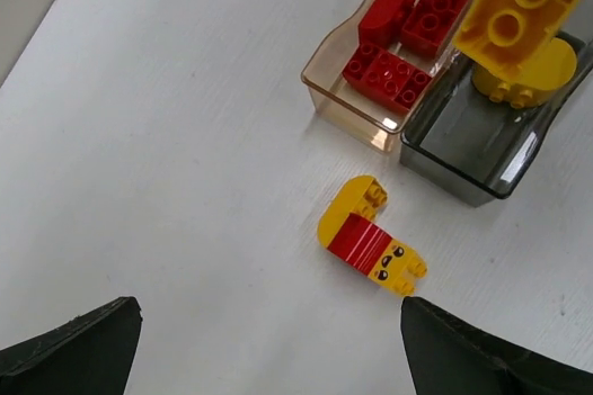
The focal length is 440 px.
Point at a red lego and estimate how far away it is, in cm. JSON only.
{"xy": [424, 32], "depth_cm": 33.1}
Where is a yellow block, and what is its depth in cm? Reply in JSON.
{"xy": [552, 69], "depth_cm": 30.2}
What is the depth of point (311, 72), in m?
0.309
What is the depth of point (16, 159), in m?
0.408
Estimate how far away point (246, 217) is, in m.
0.369
